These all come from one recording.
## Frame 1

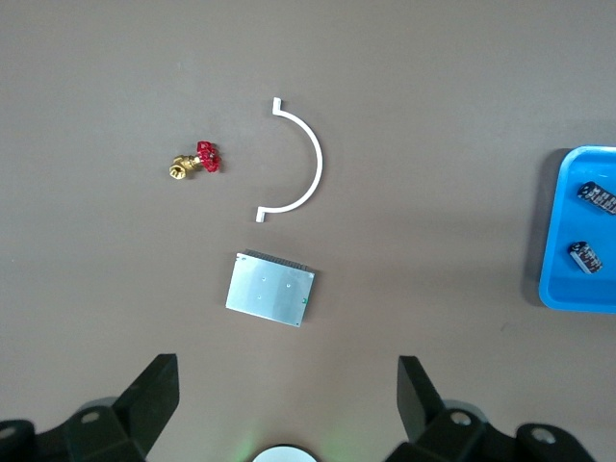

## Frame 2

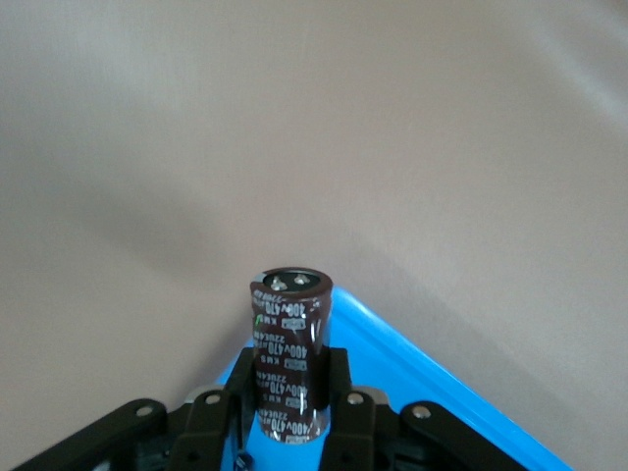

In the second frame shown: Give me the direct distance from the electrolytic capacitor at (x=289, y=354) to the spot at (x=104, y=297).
0.210 m
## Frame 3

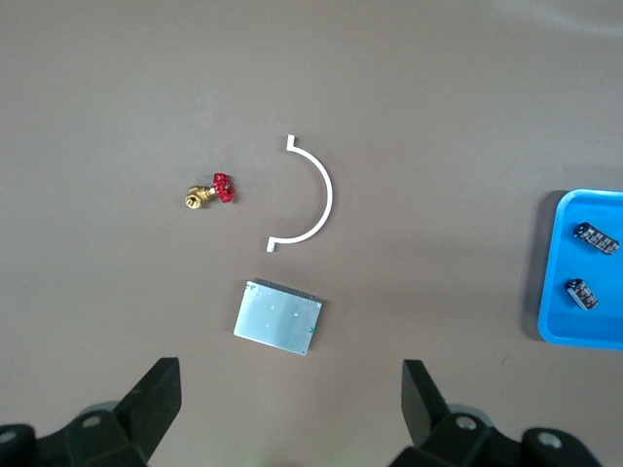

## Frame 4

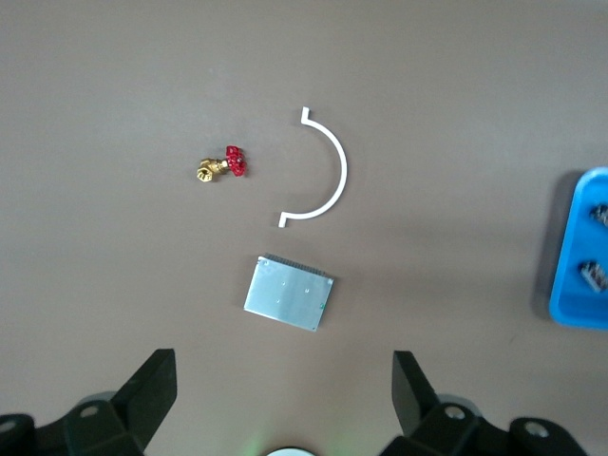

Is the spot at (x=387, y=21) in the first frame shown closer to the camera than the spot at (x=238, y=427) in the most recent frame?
Yes
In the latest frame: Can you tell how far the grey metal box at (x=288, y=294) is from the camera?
0.622 m
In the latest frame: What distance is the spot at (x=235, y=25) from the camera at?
0.586 m
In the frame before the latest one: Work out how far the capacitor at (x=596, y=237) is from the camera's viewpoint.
0.618 m
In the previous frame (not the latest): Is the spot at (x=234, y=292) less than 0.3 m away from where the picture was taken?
No
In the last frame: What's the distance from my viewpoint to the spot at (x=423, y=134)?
0.603 m
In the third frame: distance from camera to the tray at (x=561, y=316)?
0.654 m
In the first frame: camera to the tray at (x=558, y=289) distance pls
0.621 m
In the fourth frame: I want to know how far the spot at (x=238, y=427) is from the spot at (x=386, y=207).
0.504 m
